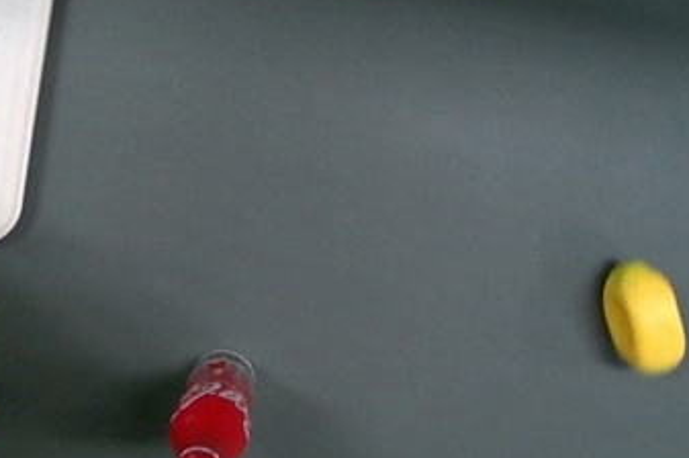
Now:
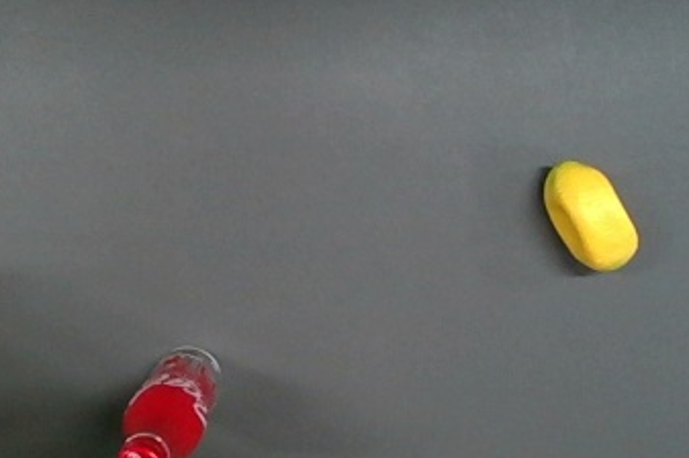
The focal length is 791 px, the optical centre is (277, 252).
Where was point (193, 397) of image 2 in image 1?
[242, 413]
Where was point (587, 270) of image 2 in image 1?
[629, 366]
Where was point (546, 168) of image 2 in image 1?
[613, 261]
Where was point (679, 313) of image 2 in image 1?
out of view
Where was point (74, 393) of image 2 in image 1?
[108, 370]
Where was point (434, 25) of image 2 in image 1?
[542, 99]
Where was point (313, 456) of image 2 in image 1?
out of view
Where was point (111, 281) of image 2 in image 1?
[170, 271]
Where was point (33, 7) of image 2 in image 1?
out of view
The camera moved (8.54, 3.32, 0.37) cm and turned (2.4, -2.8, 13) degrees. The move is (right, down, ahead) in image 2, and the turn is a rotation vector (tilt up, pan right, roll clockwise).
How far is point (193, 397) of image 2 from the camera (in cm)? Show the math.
Match in image 1: (242, 413)
Lens distortion: small
Corrected for the turn = (242, 413) rotated by (-2.4, 2.8, -13) degrees = (321, 447)
Disparity in x = 321 − 193 = 128 px
Pixels from centre = 321 − 277 = 44 px
Depth = (focal length × move right − pixels from centre × move ahead) / disparity = (791 × 8.54 − 44 × 0.37) / 128 = (6755.14 − 16.28) / 128 = 6738.86 / 128 = 52.6 cm
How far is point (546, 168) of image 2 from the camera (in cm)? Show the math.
Match in image 1: (613, 261)
Lens distortion: small
Corrected for the turn = (613, 261) rotated by (-2.4, 2.8, -13) degrees = (656, 213)
Disparity in x = 656 − 546 = 110 px
Pixels from centre = 656 − 277 = 379 px
Depth = (focal length × move right − pixels from centre × move ahead) / disparity = (791 × 8.54 − 379 × 0.37) / 110 = (6755.14 − 140.23) / 110 = 6614.91 / 110 = 60.1 cm
